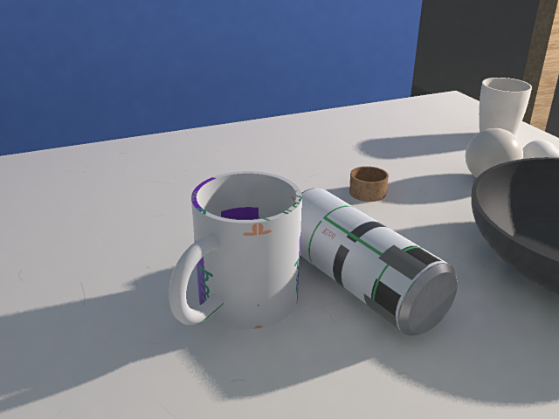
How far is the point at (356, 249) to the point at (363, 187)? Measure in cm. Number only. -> 15.7
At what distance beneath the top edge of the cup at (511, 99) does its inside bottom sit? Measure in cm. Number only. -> 6.0
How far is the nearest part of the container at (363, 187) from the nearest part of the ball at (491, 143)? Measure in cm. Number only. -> 8.4
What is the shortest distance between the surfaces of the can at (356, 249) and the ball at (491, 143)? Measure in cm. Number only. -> 17.2
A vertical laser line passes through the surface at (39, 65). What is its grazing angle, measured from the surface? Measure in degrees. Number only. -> 0
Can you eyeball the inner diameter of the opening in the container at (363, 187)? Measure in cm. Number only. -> 3.2
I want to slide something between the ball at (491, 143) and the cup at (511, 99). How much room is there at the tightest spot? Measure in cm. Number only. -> 6.7
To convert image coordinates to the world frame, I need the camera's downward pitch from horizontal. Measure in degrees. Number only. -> 29
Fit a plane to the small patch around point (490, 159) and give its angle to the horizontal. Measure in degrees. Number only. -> 76
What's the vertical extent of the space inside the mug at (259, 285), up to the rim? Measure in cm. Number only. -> 8.0
